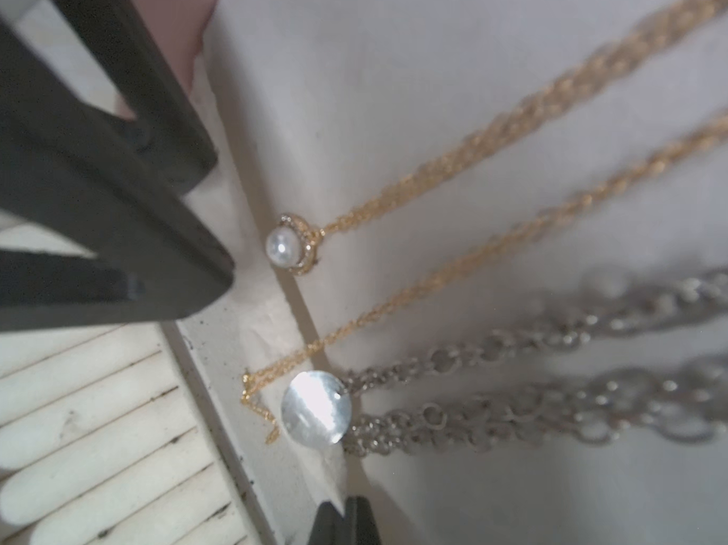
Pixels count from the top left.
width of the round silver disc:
1.8 cm
